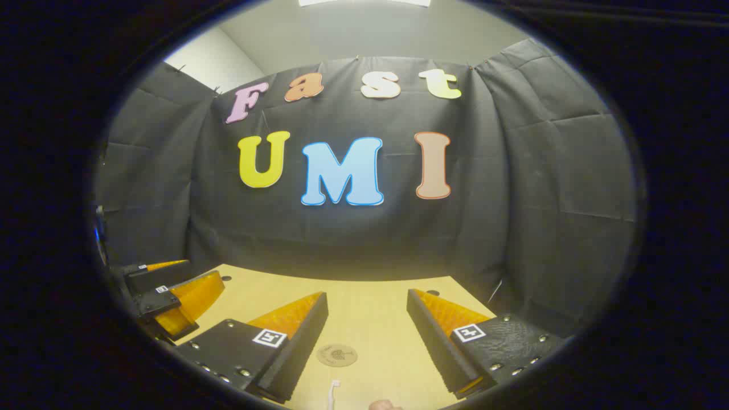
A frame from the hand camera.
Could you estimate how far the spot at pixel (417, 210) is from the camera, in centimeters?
69.5
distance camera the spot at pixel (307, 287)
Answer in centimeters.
56.8
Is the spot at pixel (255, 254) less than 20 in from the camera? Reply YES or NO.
NO
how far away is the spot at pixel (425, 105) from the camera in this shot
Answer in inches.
26.7
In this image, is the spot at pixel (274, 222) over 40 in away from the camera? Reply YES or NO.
NO
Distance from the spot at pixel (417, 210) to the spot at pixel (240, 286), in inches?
29.3
